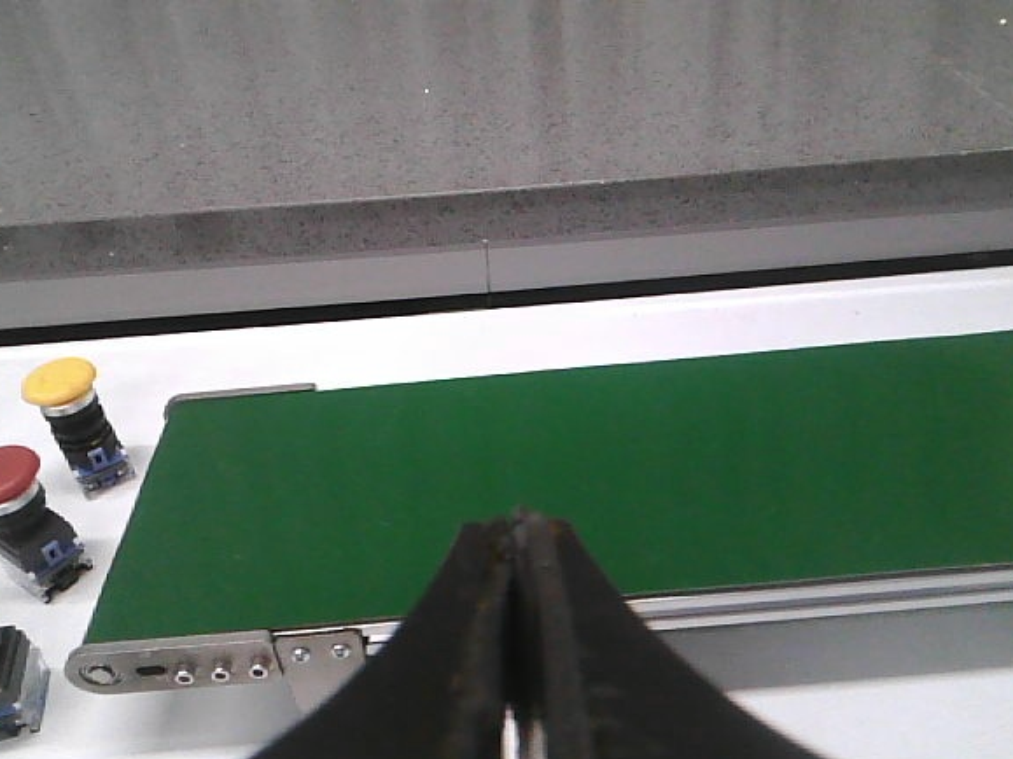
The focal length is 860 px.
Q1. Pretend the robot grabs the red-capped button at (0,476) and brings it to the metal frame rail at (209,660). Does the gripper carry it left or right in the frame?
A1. Right.

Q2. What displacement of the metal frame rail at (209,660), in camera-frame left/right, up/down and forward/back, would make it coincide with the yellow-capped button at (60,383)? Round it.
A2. Left by 12 cm, up by 11 cm, forward by 13 cm.

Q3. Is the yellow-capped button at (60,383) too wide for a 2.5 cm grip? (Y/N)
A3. Y.

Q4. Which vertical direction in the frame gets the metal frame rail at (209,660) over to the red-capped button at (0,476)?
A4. Up.

